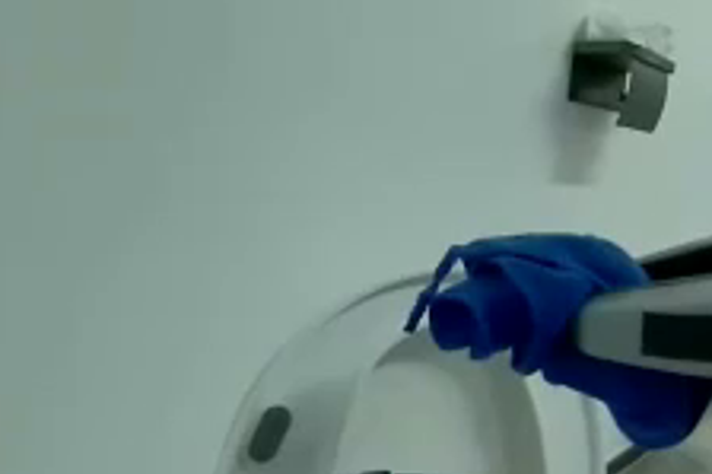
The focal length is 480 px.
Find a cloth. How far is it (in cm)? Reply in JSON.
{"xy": [526, 294], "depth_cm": 20.1}
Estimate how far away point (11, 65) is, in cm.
36.0
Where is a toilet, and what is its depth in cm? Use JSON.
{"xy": [344, 408], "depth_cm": 30.0}
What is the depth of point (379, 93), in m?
0.572
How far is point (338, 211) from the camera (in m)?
0.578
